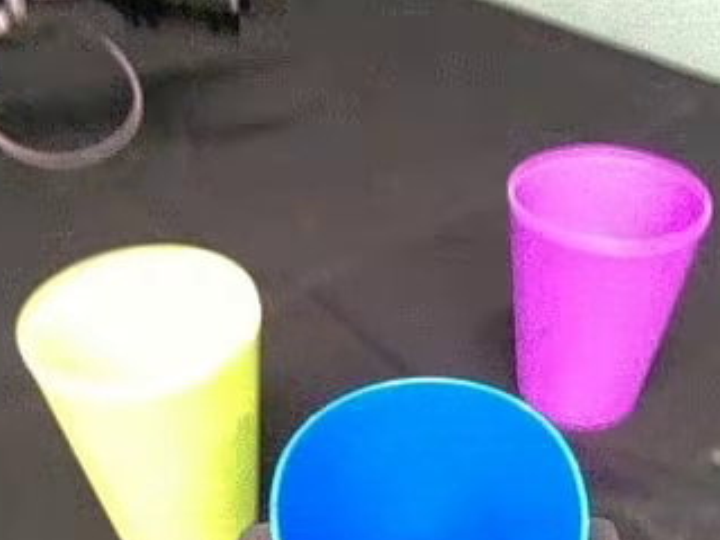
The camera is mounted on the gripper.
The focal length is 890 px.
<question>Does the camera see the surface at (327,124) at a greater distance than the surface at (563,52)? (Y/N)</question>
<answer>N</answer>
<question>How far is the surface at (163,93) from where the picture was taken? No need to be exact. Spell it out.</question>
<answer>Five hundred eighty millimetres</answer>
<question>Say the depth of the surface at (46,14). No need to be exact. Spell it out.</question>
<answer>Four hundred forty-eight millimetres</answer>
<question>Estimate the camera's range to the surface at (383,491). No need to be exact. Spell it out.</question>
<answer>One hundred ninety-eight millimetres</answer>
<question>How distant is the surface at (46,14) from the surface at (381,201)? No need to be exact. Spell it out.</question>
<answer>One hundred eighty-five millimetres</answer>
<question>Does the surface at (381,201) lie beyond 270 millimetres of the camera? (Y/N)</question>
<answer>Y</answer>
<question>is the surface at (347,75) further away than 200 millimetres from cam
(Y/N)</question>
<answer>Y</answer>
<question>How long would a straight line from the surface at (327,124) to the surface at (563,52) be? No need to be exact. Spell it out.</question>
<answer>One hundred ninety-two millimetres</answer>
